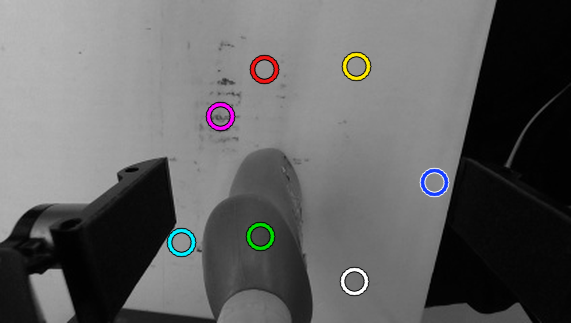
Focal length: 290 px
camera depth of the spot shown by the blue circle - 0.30 metres.
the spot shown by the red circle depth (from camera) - 0.28 metres.
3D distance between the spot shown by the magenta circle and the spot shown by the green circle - 0.18 metres.
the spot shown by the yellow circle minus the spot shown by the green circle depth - 0.13 metres.
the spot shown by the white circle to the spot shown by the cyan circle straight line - 0.20 metres.
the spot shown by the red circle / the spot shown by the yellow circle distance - 0.09 metres.
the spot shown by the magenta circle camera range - 0.29 metres.
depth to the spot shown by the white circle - 0.33 metres.
